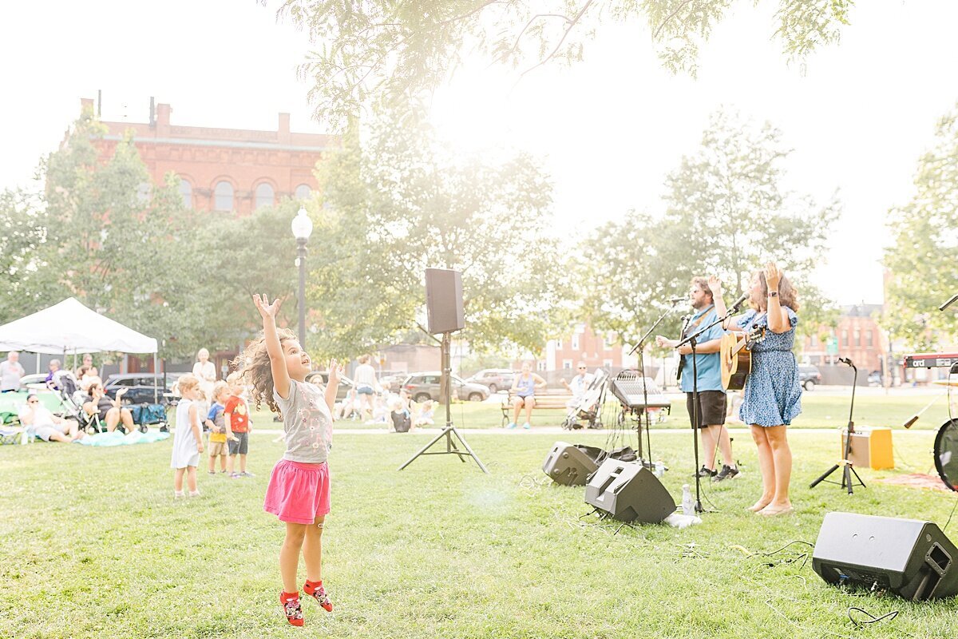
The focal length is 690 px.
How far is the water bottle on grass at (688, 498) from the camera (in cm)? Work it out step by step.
Edge pixels: (687, 484), (689, 515)
Physical size ≈ 27.2 cm
Apparent size = √((689 - 687)² + (515 - 484)²) = 31 px
Depth = focal length × physical size / apparent size = 690 × 27.2 / 31 = 605.4 cm
